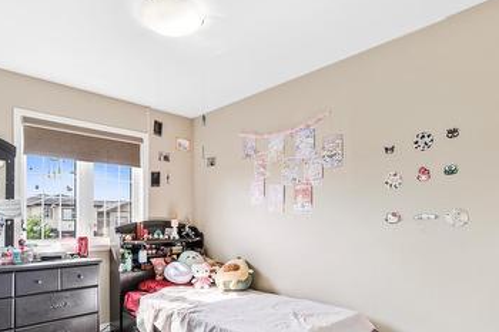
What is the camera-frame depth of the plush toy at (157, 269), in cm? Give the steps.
Opposite edges: (158, 257), (158, 279)
Real size parallel to the image plane ~ 24.6 cm
Size in the image = 279 - 257 = 22 px
Focal length ~ 350 px
Distance from the camera = focal length * real size / size in the image = 350 * 24.6 / 22 = 391.4 cm
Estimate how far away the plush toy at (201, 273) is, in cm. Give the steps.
Opposite edges: (202, 262), (202, 288)
Real size parallel to the image plane ~ 27.8 cm
Size in the image = 288 - 262 = 26 px
Distance from the camera = focal length * real size / size in the image = 350 * 27.8 / 26 = 374.2 cm
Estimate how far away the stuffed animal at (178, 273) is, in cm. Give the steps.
Opposite edges: (163, 273), (192, 273)
Real size parallel to the image plane ~ 32.0 cm
Size in the image = 192 - 163 = 29 px
Distance from the camera = focal length * real size / size in the image = 350 * 32.0 / 29 = 386.2 cm
